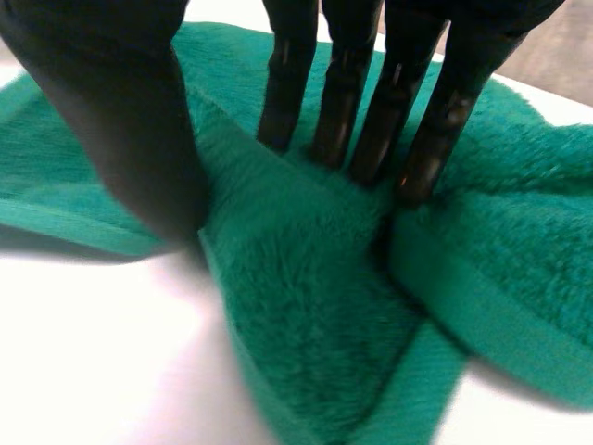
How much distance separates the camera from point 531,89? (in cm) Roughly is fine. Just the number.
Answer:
58
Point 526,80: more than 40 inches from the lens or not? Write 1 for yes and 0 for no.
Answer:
0
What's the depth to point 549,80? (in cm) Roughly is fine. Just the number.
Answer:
58
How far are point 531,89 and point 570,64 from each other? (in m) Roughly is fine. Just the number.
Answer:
0.06
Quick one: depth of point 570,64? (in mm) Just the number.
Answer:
558
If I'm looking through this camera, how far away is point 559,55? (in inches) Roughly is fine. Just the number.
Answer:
22
